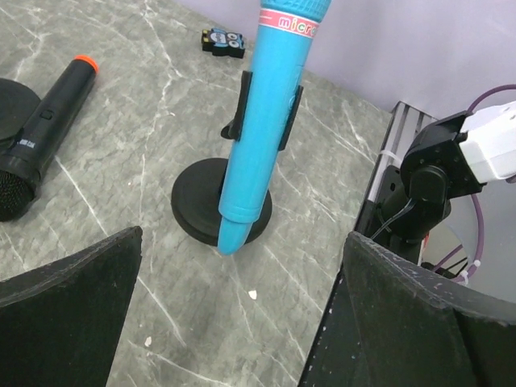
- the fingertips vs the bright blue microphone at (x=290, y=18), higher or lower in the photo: lower
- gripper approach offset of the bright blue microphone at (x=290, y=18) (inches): 4.7
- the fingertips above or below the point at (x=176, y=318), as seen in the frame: above
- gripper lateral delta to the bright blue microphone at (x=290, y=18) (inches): 1.0 right
